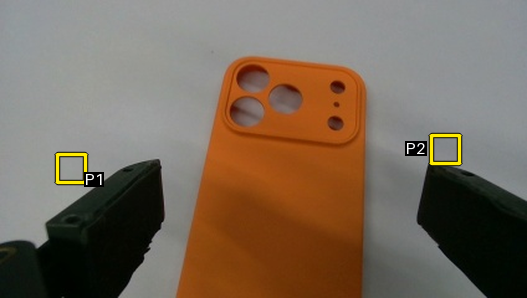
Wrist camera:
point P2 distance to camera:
5 inches
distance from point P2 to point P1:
8 inches
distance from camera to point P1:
6 inches
